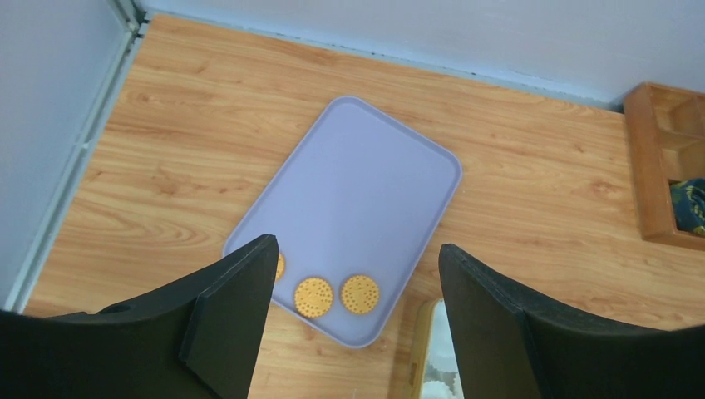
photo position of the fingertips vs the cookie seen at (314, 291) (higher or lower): higher
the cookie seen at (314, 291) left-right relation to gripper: left
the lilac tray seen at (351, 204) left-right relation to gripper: left
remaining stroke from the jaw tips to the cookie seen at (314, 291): 116 millimeters
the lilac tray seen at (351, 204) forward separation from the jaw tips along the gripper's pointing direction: 233 millimeters
